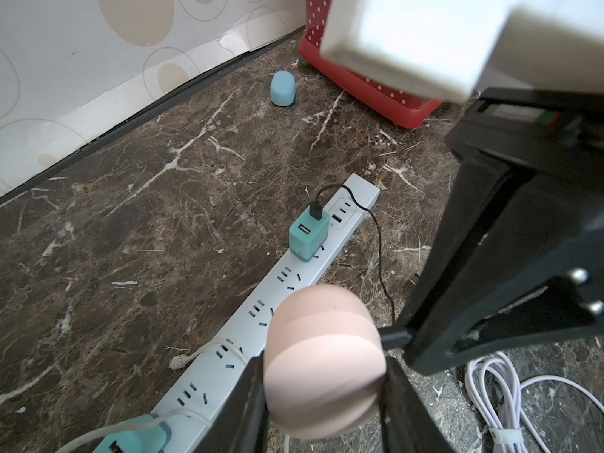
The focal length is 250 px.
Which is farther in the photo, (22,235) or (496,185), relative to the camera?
(22,235)

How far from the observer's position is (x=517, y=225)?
0.234ft

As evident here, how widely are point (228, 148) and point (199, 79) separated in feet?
0.636

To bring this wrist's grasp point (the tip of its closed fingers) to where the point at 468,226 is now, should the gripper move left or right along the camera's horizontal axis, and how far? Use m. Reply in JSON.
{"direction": "right", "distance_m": 0.053}

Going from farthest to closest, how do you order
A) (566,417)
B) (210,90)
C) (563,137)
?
(210,90) → (566,417) → (563,137)

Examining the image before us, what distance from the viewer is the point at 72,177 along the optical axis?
363 millimetres

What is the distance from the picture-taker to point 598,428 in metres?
0.233

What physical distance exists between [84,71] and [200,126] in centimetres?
16.4

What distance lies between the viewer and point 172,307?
0.287 m

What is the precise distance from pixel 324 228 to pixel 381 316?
12.1 centimetres

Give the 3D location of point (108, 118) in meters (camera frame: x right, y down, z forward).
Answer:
(-0.302, -0.159, 0.424)

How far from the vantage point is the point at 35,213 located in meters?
0.338

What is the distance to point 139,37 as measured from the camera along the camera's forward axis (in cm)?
41.4

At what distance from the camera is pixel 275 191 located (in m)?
0.358

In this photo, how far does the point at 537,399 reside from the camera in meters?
0.244

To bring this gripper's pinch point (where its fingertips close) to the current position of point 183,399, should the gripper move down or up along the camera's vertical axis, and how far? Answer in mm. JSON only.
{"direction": "down", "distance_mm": 86}

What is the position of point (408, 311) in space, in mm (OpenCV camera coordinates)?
(45, 33, 103)

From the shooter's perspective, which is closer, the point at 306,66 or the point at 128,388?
the point at 128,388

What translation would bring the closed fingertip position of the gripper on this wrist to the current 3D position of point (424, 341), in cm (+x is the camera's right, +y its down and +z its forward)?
(4.0, -0.8, 0.0)

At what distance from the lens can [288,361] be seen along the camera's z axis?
2.96 inches

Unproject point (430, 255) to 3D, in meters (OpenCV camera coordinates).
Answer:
(0.053, 0.011, 0.100)

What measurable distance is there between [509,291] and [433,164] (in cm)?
36.4

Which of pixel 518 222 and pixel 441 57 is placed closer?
pixel 441 57

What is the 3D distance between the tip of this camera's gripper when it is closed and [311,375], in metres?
0.022

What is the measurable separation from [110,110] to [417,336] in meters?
0.521

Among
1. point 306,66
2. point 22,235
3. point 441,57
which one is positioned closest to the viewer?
point 441,57

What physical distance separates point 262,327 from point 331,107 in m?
0.356
